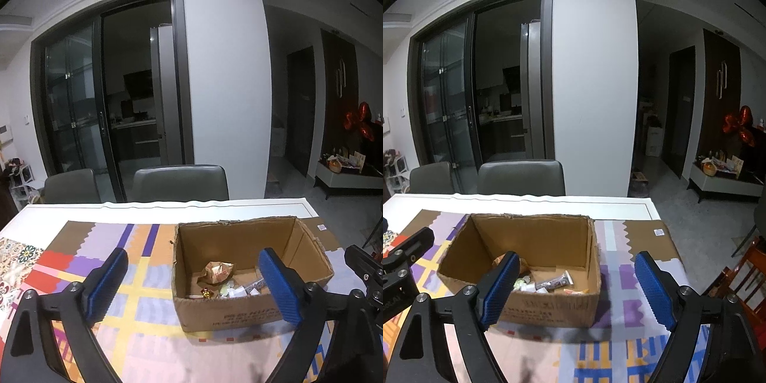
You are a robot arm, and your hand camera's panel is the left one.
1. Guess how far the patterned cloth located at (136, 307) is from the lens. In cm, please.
30.7 centimeters.
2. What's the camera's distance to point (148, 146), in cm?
325.3 centimeters.
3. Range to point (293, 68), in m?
2.262 meters.
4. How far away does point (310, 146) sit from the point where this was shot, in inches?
88.1 inches.
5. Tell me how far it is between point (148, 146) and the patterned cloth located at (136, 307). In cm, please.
321.6 centimeters.
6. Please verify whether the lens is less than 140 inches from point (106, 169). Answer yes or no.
Yes.
